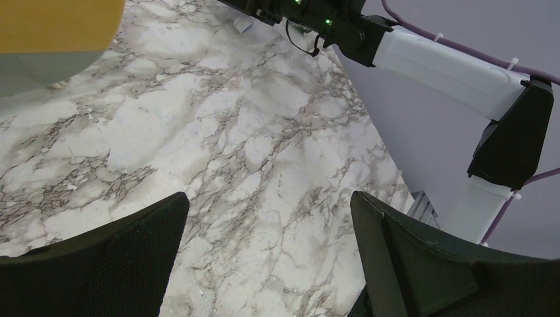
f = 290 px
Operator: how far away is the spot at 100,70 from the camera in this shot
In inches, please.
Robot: 14.2
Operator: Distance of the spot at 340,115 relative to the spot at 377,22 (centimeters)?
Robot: 29.3
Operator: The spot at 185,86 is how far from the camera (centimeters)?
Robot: 43.1
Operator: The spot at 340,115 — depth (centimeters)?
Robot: 66.8
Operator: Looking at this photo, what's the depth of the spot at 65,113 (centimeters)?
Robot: 32.2
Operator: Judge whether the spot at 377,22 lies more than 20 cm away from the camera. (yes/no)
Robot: yes
